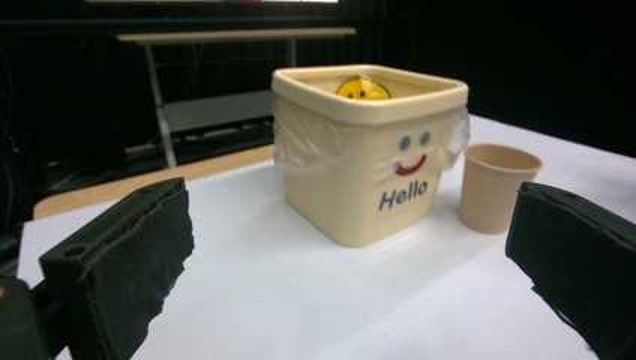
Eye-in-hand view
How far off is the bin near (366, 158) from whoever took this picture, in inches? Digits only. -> 10.9
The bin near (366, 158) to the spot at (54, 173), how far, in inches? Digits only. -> 88.6
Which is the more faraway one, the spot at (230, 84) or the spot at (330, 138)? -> spot at (230, 84)
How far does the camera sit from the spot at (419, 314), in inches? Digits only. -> 10.1
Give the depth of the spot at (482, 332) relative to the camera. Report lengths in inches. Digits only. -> 9.5
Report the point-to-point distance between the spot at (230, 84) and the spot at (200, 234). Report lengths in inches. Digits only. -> 78.8
